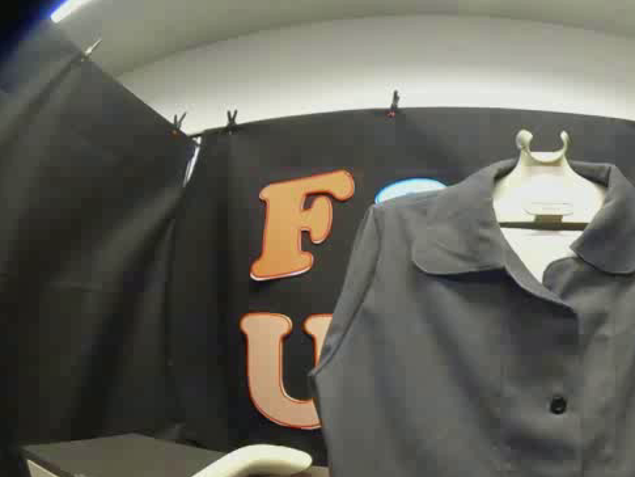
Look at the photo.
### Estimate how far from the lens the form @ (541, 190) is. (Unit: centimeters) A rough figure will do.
About 43 centimeters

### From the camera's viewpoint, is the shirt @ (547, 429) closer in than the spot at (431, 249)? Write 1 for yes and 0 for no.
1

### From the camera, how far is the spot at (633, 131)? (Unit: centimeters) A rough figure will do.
About 104 centimeters

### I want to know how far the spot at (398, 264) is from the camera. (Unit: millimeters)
About 419 millimeters

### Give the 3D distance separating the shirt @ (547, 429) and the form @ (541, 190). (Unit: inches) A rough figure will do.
About 12 inches

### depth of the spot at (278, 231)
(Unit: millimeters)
About 1211 millimeters

